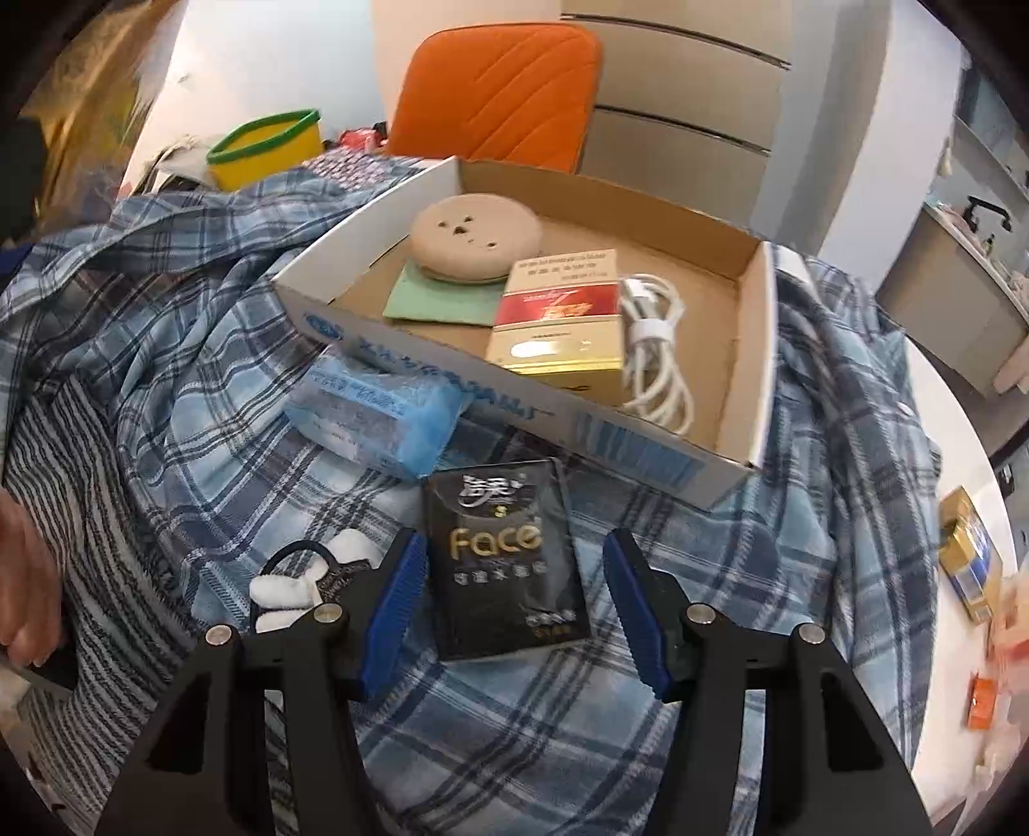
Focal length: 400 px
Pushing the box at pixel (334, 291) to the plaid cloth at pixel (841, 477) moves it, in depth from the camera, closer
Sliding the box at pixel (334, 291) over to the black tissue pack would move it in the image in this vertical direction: down.
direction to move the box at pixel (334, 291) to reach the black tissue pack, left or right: right
